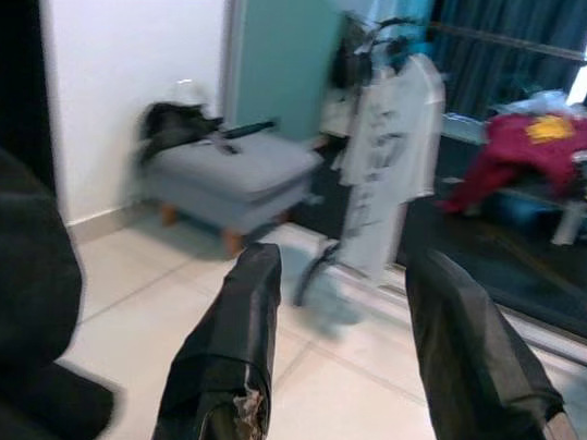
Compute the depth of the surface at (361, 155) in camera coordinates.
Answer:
Around 1.27 metres.
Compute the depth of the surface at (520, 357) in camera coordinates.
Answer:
Around 0.07 metres.
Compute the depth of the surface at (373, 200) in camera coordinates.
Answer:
Around 1.21 metres.
